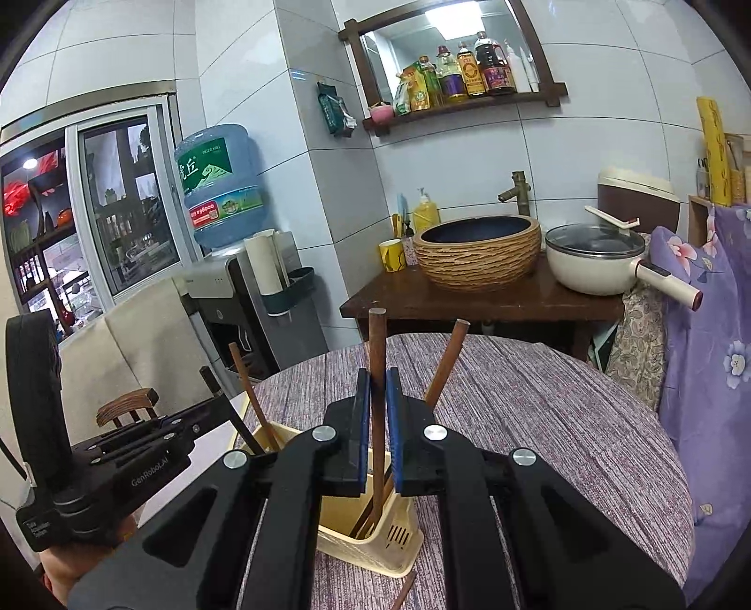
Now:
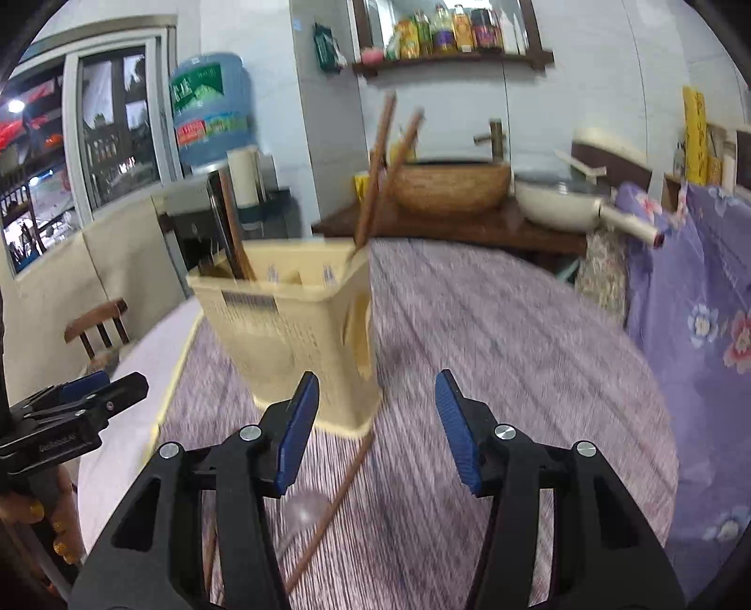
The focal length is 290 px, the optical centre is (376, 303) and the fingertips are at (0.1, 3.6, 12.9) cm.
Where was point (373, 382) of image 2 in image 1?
[414, 527]
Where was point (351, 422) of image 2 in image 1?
[395, 562]
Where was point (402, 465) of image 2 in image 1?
[440, 600]
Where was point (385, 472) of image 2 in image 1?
[424, 606]
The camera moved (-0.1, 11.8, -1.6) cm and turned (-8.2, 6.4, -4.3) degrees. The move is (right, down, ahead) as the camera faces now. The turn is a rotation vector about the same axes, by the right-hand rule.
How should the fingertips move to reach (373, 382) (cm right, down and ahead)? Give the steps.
Same point in image 1: (414, 527)
Lens distortion: too large to triangulate
Estimated depth ≈ 24.7 cm
Right of the camera ≈ -0.2 cm
Down from the camera ≈ 7.0 cm
From the fingertips = (right, down, depth) − fingertips = (-0.2, 7.0, 24.7) − (0.1, 3.6, 12.9) = (-0.3, 3.4, 11.8) cm
If I closed now, would that point be between the fingertips? no
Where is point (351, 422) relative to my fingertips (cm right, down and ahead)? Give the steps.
Same point in image 1: (395, 562)
Lens distortion: too large to triangulate
Estimated depth ≈ 22.8 cm
Right of the camera ≈ -2.1 cm
Down from the camera ≈ 10.0 cm
From the fingertips = (right, down, depth) − fingertips = (-2.1, 10.0, 22.8) − (0.1, 3.6, 12.9) = (-2.2, 6.4, 9.9) cm
If I closed now, would that point be between the fingertips? no
